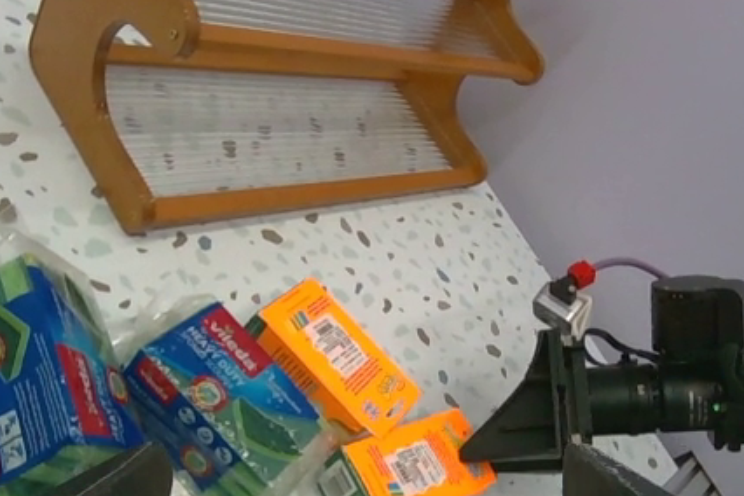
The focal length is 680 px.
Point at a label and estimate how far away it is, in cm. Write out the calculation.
Pixel: (325, 332)
Edges: (315, 322), (357, 370)
Span in the image = sqrt((357 - 315)^2 + (370 - 322)^2) = 64 px
Actual span ≈ 5.0 cm
Depth = focal length * actual span / span in the image = 680 * 5.0 / 64 = 53.1 cm
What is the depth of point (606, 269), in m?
0.88
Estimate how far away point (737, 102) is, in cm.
74.2
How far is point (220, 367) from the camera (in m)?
0.43
